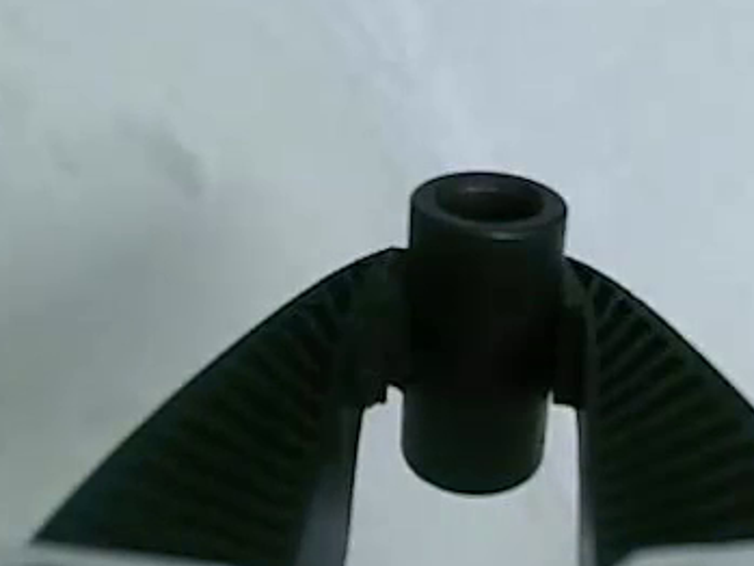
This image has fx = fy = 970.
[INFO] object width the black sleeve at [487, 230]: 0.022 m
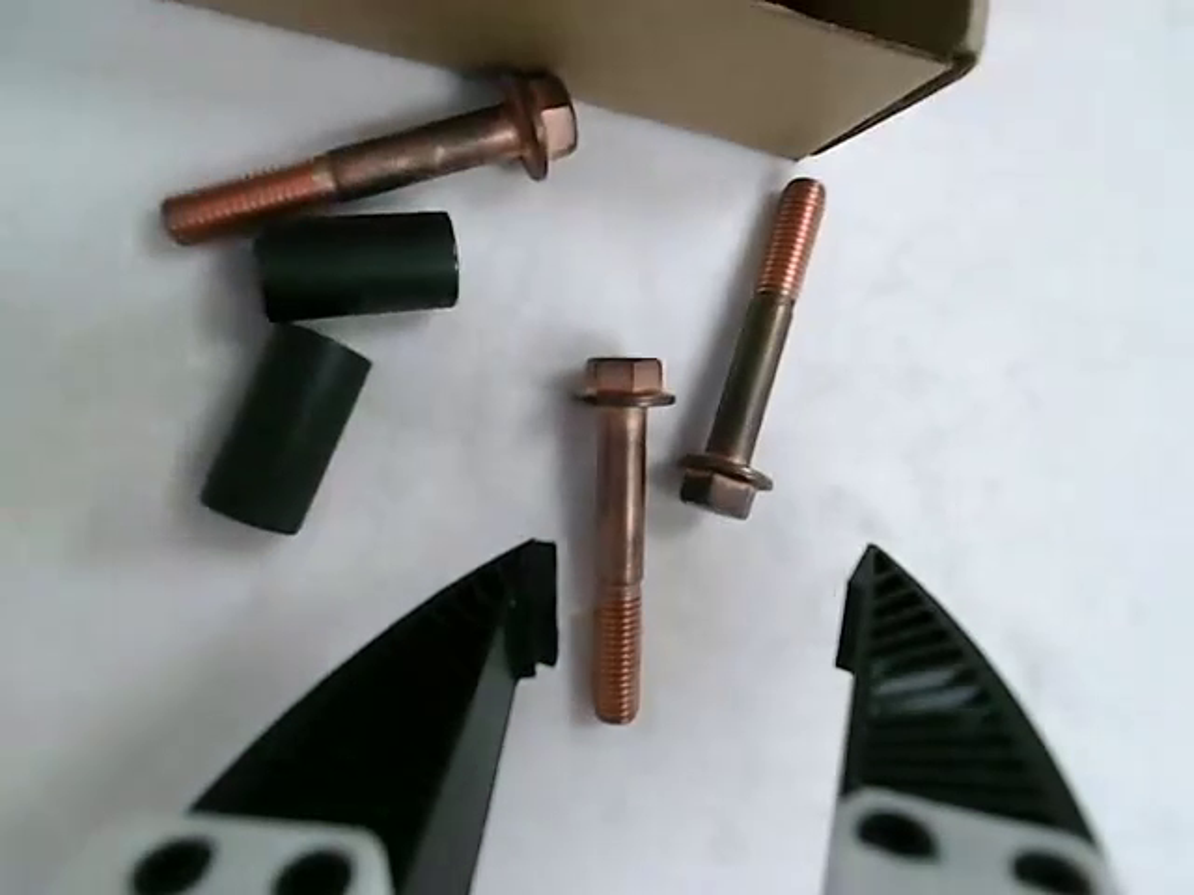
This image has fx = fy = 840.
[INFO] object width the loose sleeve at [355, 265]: 0.018 m
